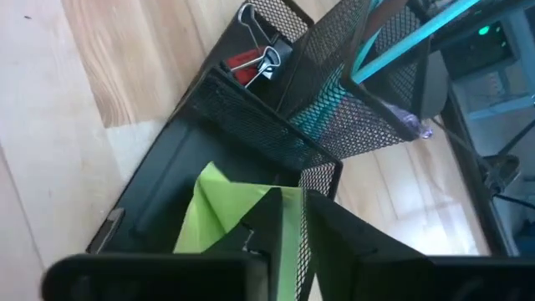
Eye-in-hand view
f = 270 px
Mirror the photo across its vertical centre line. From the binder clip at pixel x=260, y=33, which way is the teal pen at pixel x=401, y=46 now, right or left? left
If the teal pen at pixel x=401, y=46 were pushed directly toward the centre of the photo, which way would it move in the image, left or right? left
